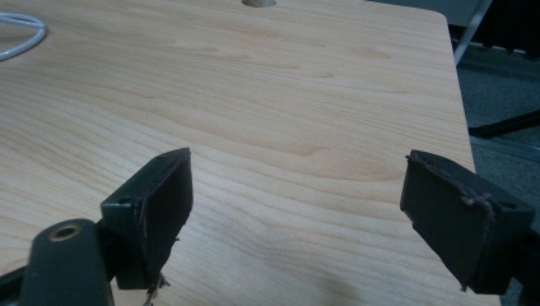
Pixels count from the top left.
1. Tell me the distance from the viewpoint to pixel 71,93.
8.4 in
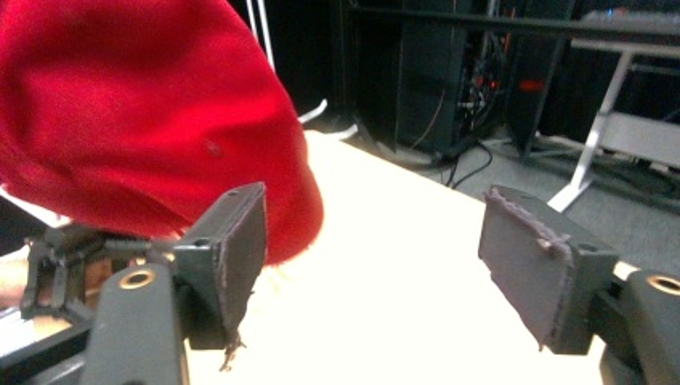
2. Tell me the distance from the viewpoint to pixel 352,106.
69.3 in
